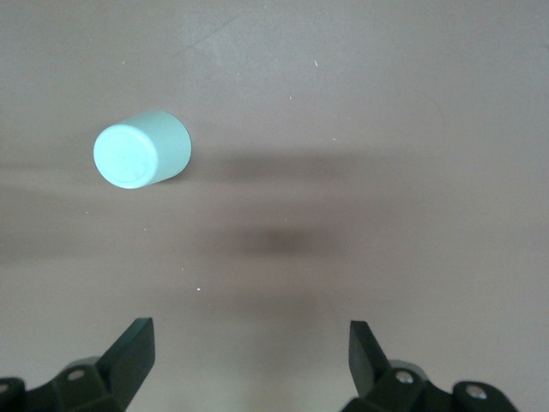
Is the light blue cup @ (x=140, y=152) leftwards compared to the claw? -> Yes.
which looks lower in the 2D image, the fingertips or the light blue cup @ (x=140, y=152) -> The fingertips.
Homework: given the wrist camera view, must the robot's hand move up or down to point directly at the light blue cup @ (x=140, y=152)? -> Up.
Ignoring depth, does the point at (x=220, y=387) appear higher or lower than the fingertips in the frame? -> Lower.
